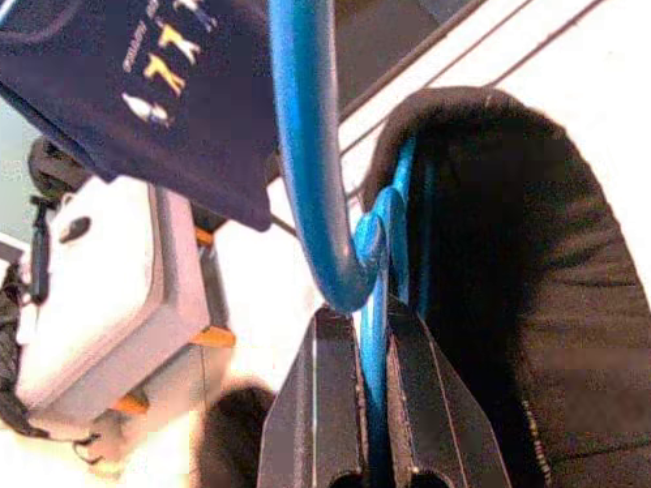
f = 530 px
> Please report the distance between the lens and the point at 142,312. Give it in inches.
about 37.4 inches
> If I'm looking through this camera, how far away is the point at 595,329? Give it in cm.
about 12.6 centimeters
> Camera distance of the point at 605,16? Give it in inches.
about 37.4 inches
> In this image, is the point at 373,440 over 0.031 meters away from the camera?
yep
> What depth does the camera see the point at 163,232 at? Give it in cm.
about 110.3 centimeters
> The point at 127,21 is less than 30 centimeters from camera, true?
nope
